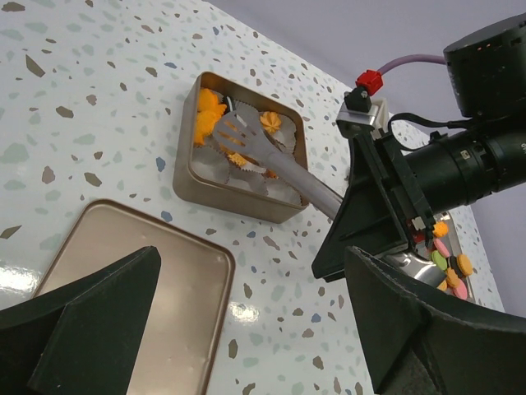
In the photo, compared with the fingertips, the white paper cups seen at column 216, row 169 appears higher.
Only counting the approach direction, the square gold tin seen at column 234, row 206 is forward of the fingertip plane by 0.198 m.
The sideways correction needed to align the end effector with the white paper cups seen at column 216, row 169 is 0.062 m left.
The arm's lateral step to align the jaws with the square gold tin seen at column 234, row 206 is 0.035 m left.
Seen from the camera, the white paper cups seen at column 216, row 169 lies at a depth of 0.447 m.
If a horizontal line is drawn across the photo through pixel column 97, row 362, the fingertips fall above it.
